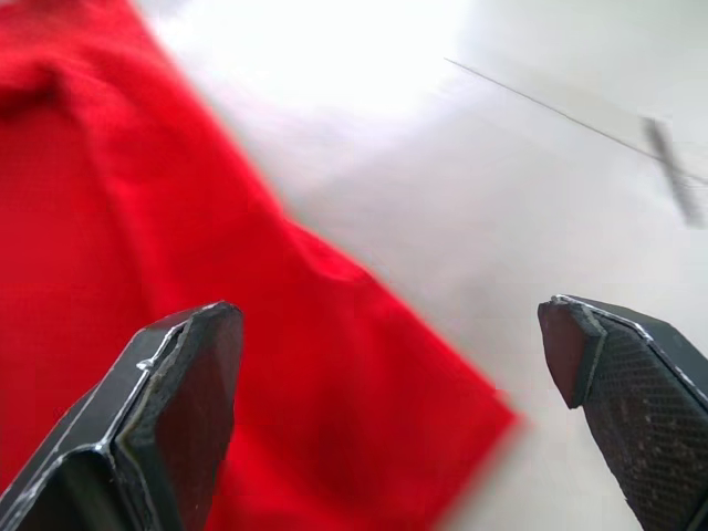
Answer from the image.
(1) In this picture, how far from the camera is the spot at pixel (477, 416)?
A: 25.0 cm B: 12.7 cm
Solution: B
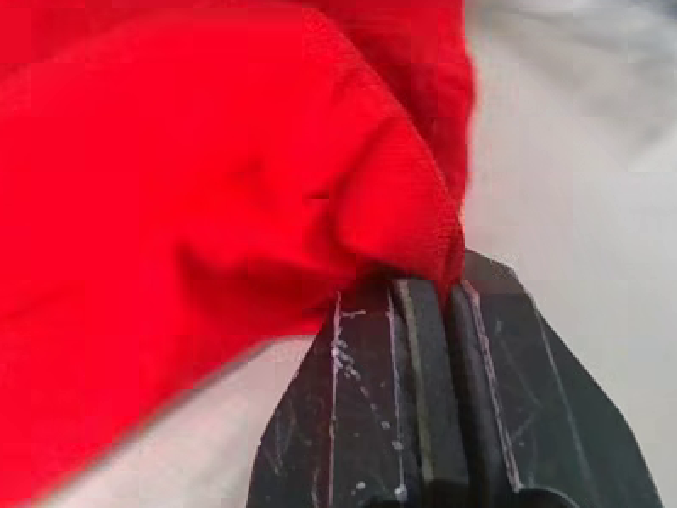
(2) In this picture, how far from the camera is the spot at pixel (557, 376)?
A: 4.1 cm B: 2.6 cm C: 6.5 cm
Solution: C
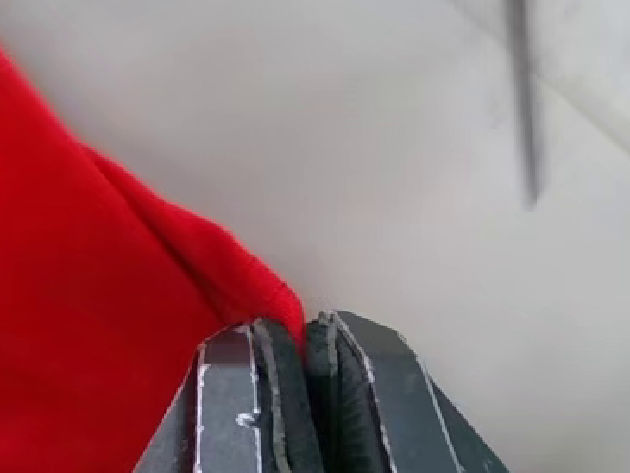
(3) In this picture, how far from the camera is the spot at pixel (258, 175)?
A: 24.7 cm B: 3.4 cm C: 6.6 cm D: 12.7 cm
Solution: D
